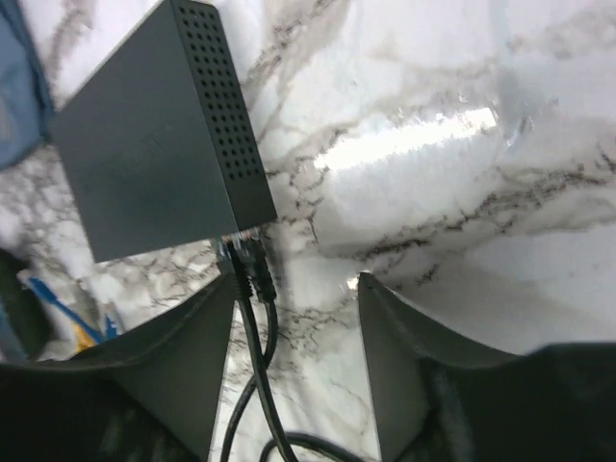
The camera is separated from the point at column 131, row 279 by 288 mm.
The 3D distance between the point at column 397, row 248 and the point at column 563, row 276 comes to 54 mm.
In this image, the depth of the point at column 109, row 283 is roughly 315 mm.
Along the optical axis, the point at column 397, row 248 is offset behind the point at column 553, row 318 by 27 mm.
Seen from the camera, of the point at column 52, row 227 and the point at column 320, row 121 the further one is the point at column 52, row 227.
